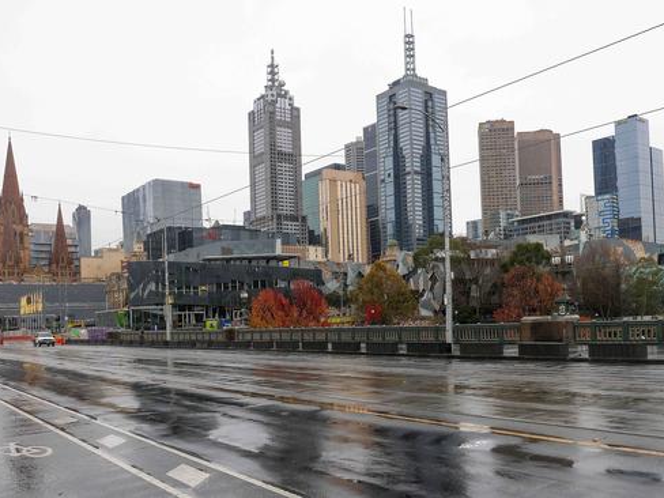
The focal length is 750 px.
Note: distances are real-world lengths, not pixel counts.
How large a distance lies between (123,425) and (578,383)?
10.3m

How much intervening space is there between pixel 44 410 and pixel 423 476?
11.5 m

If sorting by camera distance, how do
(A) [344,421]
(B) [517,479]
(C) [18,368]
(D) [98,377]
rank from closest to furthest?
1. (B) [517,479]
2. (A) [344,421]
3. (D) [98,377]
4. (C) [18,368]

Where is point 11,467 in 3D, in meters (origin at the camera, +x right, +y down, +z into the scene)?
(-4.18, 2.85, 10.03)

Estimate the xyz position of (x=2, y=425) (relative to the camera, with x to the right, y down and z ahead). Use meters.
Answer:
(-6.21, 3.32, 14.47)

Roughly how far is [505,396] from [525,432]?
476 cm

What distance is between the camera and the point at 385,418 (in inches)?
486

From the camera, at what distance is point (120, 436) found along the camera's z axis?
1212 centimetres

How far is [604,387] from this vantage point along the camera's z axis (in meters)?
16.1

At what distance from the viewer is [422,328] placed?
117 ft

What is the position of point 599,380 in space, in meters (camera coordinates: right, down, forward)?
(6.52, 3.21, 18.03)

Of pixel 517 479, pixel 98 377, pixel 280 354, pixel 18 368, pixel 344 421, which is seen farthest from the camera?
pixel 280 354

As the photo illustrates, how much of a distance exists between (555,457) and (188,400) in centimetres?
1045

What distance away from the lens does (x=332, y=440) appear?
1050cm

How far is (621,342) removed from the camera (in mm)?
25877

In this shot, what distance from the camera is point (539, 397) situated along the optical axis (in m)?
14.4

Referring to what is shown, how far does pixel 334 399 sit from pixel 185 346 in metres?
48.8

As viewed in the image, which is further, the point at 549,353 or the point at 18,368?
the point at 18,368

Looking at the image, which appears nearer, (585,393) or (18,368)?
(585,393)

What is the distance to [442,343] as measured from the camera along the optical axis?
110ft

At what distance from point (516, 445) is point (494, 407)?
396 cm

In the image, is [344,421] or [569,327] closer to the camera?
[344,421]

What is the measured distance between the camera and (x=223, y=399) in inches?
666
